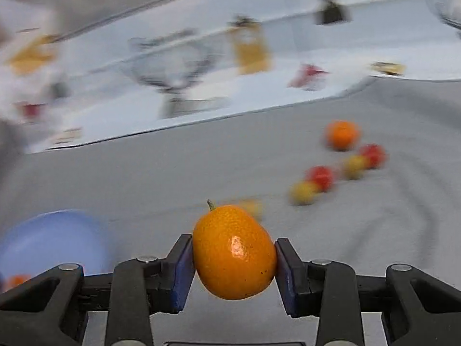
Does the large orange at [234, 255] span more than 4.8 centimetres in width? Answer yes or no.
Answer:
no
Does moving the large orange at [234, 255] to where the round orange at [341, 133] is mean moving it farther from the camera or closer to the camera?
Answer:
farther
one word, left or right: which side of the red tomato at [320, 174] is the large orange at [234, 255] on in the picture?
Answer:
left
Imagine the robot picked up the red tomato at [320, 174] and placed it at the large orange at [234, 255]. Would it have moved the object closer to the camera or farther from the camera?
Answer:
closer
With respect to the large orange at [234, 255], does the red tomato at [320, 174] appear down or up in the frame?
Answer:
up
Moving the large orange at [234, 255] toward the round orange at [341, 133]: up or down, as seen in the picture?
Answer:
up
